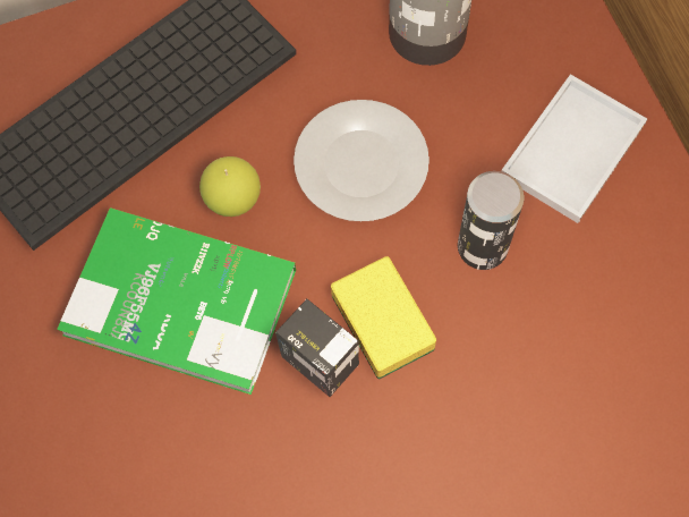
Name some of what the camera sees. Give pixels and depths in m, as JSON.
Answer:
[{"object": "sponge", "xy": [383, 318], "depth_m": 1.102}, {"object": "can", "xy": [490, 219], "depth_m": 1.032}, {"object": "tray", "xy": [573, 147], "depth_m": 1.199}, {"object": "keyboard", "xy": [127, 111], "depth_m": 1.210}]

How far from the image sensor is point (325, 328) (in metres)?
1.047

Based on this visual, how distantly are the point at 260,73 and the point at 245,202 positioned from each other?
169 millimetres

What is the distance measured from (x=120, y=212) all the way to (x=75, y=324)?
0.417 feet

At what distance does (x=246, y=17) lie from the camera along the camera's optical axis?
125.1cm

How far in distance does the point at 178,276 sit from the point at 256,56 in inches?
10.61

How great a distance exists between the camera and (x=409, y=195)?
46.12 inches

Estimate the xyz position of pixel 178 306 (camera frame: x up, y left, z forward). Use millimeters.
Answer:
(-48, 167, 1123)

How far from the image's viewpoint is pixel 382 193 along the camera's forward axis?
1182 millimetres

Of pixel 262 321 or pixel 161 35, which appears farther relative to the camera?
pixel 161 35

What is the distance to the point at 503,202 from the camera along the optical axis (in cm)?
103.5

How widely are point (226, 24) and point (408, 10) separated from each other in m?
0.218

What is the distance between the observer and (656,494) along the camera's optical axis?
106.7 cm

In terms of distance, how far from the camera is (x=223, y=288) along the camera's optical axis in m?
1.129

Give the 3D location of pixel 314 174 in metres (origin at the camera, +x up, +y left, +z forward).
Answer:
(0.090, 0.032, 1.186)

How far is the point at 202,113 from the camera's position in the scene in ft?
3.972
